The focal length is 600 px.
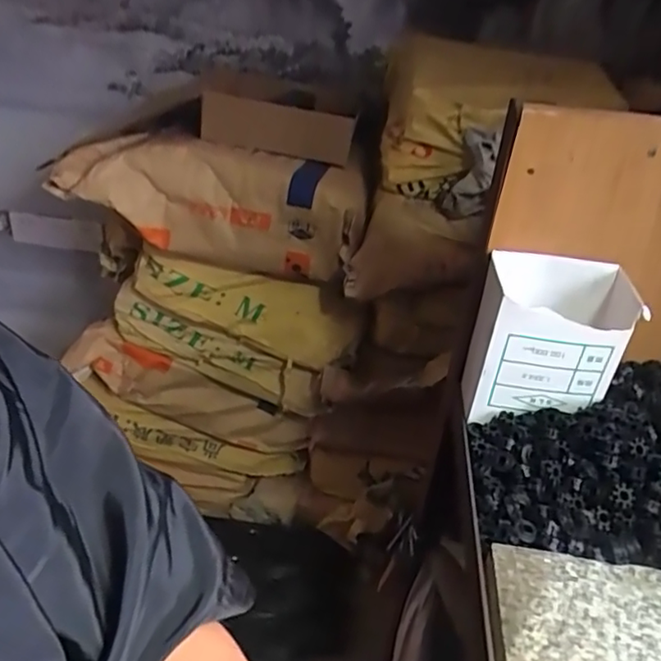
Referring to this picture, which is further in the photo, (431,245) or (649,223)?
(431,245)

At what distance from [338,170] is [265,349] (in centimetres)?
37.0

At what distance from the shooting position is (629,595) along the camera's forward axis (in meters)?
0.418

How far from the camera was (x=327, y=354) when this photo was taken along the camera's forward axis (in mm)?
1135

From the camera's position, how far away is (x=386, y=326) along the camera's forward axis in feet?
3.788

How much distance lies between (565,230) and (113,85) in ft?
4.387

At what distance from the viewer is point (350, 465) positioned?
1.347 metres

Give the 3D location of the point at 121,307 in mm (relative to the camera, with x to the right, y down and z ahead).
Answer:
(-438, -49, 1256)

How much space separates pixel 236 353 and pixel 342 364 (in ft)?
0.744

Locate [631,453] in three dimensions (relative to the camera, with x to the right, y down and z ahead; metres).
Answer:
(0.242, 0.099, 0.481)

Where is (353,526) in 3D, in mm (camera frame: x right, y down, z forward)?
(48, 405, 1236)

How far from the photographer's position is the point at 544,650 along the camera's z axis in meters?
0.376

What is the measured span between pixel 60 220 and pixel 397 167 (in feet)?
3.615

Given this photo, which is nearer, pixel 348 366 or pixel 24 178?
pixel 348 366

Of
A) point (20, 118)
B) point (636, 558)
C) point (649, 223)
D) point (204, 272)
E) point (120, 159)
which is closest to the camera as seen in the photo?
point (636, 558)

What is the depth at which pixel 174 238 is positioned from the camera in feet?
3.528

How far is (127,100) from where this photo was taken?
4.954ft

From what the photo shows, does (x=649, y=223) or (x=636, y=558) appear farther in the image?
(x=649, y=223)

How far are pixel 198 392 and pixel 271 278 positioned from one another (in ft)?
1.179

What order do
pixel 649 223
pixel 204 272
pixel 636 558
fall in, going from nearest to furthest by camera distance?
pixel 636 558, pixel 649 223, pixel 204 272

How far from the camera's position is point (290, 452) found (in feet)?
4.530

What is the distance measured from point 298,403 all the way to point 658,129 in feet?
2.895

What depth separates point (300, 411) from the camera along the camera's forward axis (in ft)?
4.096
